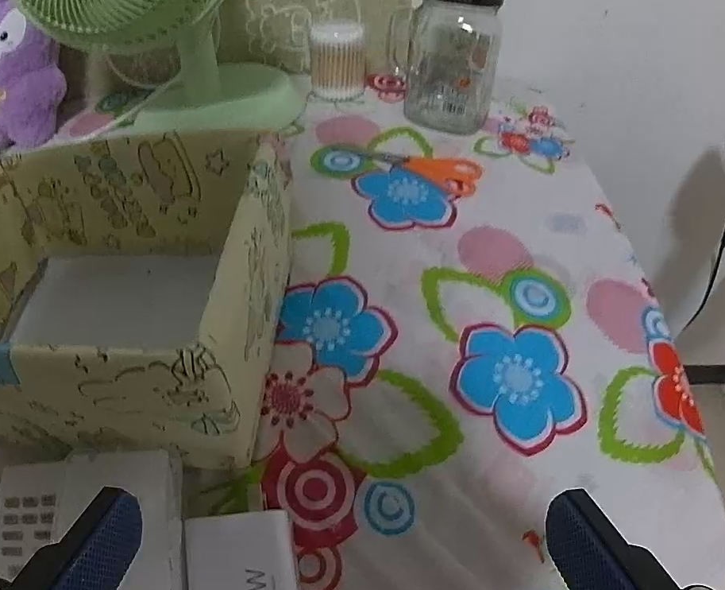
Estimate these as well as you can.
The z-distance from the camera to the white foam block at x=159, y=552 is 157 millimetres.
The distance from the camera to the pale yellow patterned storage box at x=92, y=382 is 155 millimetres.
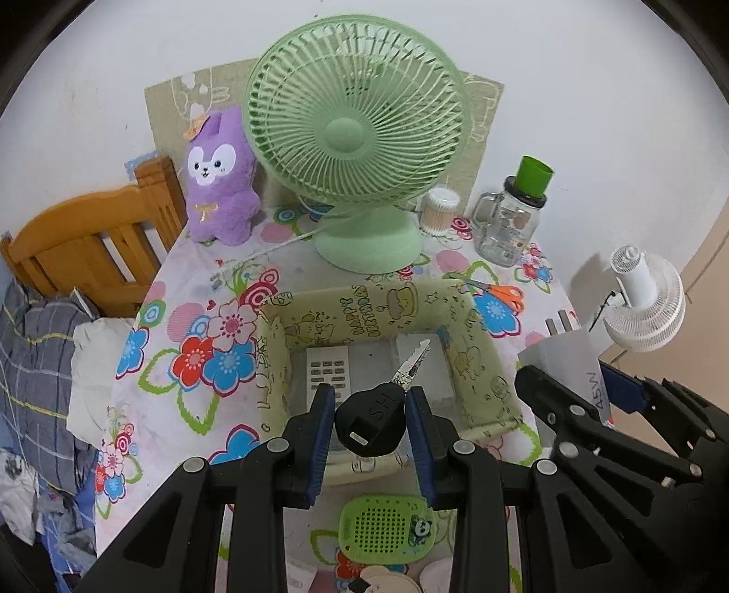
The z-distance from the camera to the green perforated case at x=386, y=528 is 193 millimetres.
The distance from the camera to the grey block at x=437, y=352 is 283 millimetres.
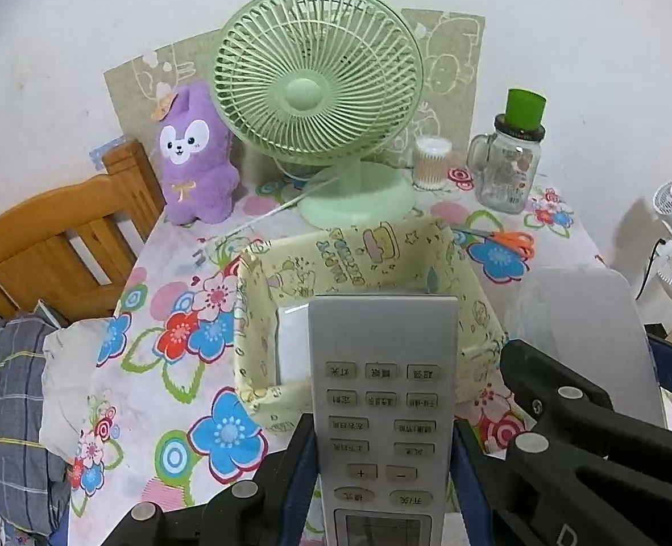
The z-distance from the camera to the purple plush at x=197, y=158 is 467 millimetres.
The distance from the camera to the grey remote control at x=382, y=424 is 93 millimetres.
